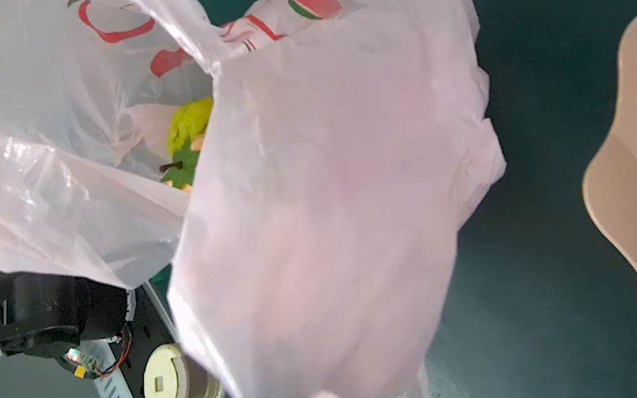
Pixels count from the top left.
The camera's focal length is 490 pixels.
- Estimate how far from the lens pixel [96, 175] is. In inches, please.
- 7.9 in from the camera.
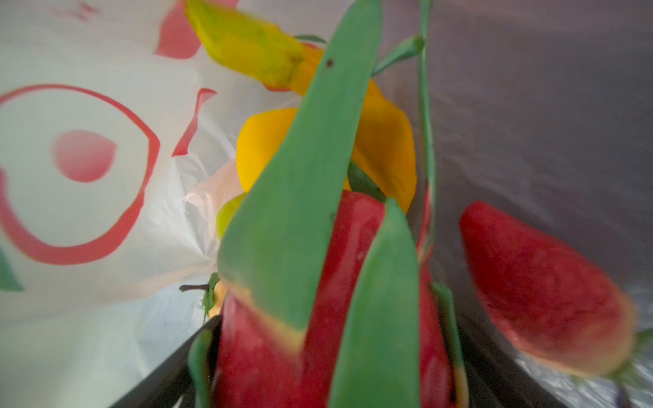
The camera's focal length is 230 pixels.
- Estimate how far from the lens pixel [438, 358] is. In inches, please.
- 2.7 in from the camera.
